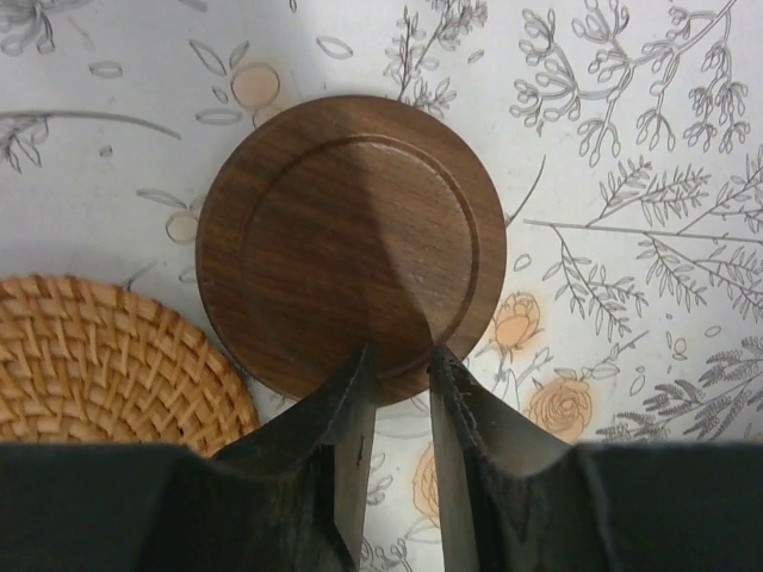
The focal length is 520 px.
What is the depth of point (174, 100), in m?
0.131
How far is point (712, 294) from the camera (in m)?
0.198
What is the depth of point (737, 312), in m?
0.204
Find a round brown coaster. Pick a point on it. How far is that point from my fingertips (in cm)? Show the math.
Where the fingertips would meet: at (401, 355), depth ≈ 14.9 cm
Round brown coaster: at (352, 238), depth ≈ 14.3 cm
Forward = object depth - fingertip depth = 14.3 - 14.9 = -0.6 cm
Right of the fingertips ≈ -1.4 cm
Down from the fingertips ≈ -3.3 cm
Straight-line distance = sqrt(forward^2 + right^2 + down^2) = sqrt((-0.6)^2 + (-1.4)^2 + (-3.3)^2) = 3.6 cm
